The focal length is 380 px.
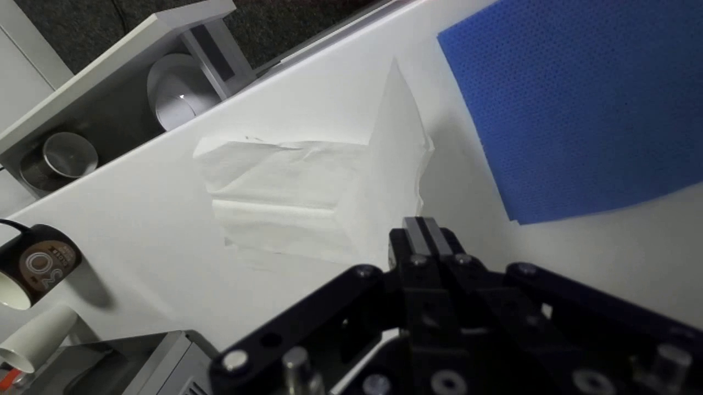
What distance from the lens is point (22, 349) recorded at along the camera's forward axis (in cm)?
61.2

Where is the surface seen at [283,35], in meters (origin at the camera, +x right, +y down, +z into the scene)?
(-0.203, -0.523, 1.218)

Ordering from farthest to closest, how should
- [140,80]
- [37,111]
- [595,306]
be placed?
1. [140,80]
2. [37,111]
3. [595,306]

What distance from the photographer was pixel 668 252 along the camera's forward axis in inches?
12.96

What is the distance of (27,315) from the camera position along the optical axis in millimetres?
745

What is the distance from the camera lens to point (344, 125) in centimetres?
34.3

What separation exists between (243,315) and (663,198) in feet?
1.679

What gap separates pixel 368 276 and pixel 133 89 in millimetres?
655

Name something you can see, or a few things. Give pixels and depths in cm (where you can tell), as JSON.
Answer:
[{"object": "white napkin", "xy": [397, 165]}, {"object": "open drawer", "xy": [127, 105], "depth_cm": 64.6}]

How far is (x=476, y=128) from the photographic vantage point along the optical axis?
305mm

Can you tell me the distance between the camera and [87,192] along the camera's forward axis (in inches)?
19.44

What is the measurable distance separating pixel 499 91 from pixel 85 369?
2.539 feet

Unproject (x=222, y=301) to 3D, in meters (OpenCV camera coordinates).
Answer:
(-0.182, 0.154, 0.553)

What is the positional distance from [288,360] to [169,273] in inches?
20.81

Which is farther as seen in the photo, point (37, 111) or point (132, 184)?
point (37, 111)

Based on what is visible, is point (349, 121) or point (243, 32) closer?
point (349, 121)

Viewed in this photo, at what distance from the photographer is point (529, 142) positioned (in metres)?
0.301

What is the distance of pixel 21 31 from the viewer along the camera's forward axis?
4.634 feet
